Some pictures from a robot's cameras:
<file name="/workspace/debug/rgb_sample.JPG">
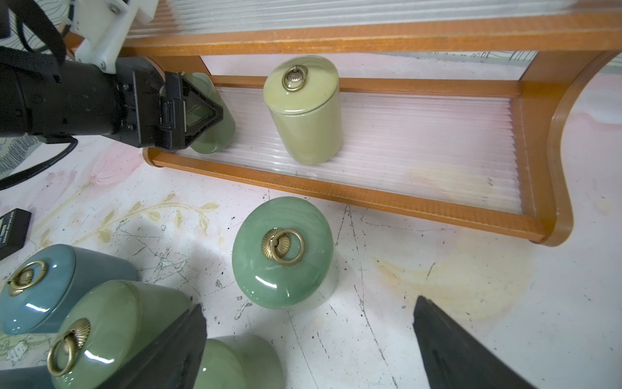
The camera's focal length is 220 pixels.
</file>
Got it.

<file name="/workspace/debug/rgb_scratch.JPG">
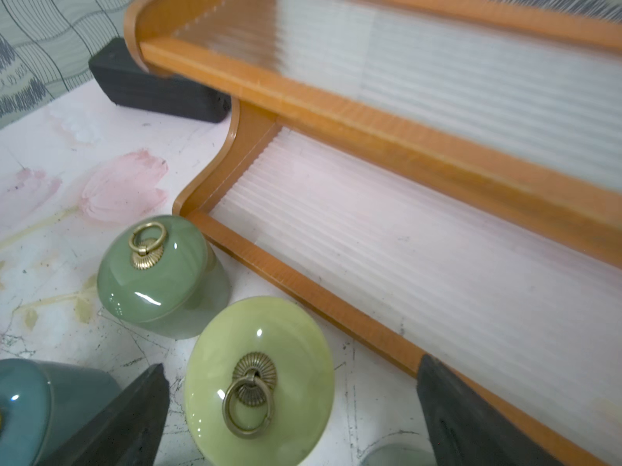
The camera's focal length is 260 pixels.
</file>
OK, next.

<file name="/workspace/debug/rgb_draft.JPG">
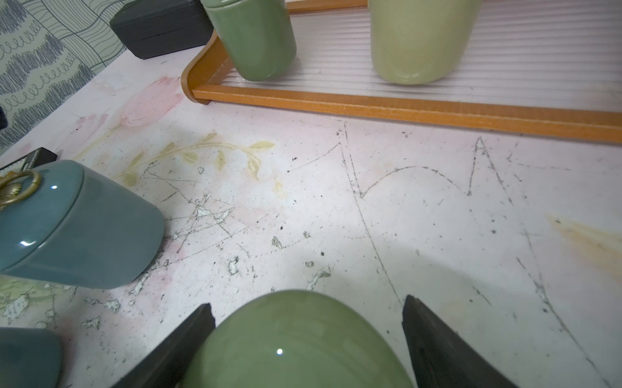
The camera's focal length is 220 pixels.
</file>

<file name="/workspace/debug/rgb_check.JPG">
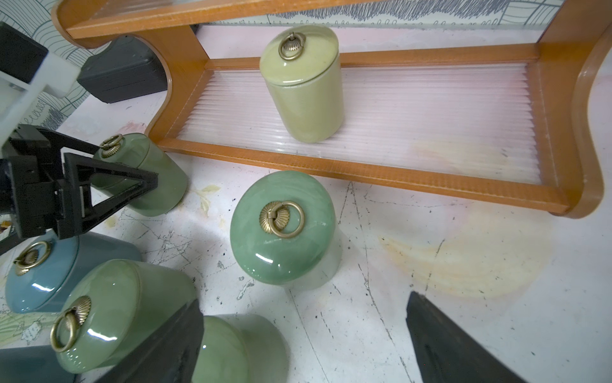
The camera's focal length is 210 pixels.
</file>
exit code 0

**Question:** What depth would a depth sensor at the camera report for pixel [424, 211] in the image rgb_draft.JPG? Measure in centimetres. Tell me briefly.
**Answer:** Looks like 15.2 centimetres.

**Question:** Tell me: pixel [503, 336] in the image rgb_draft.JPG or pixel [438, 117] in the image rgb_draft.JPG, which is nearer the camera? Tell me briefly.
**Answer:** Looks like pixel [503, 336] in the image rgb_draft.JPG.

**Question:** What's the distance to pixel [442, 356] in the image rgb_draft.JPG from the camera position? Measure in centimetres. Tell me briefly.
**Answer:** Its depth is about 6.8 centimetres.

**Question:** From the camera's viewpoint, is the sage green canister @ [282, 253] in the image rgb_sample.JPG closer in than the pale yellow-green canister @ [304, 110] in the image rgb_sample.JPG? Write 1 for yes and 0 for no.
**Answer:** 1

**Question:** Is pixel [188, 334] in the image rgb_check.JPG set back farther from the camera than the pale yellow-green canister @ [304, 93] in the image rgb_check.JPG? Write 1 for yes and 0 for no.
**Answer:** 0

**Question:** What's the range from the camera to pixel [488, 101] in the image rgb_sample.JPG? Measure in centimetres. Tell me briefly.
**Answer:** 28.1 centimetres.

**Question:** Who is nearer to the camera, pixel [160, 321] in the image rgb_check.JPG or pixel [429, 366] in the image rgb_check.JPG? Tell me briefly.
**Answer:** It's pixel [429, 366] in the image rgb_check.JPG.

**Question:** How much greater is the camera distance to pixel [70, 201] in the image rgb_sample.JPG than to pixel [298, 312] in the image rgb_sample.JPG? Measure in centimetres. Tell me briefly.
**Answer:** 14.4 centimetres, approximately.

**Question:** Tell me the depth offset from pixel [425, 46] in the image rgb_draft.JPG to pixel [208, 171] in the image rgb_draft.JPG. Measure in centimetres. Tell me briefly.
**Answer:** It's 6.6 centimetres farther away.

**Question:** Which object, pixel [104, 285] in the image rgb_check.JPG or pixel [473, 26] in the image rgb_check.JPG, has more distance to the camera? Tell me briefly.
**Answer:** Looks like pixel [473, 26] in the image rgb_check.JPG.

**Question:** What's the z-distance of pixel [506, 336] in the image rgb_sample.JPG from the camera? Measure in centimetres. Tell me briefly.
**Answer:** 18.0 centimetres or so.

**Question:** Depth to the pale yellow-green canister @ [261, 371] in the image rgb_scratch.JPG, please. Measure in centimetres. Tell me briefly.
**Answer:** The depth is 12.6 centimetres.

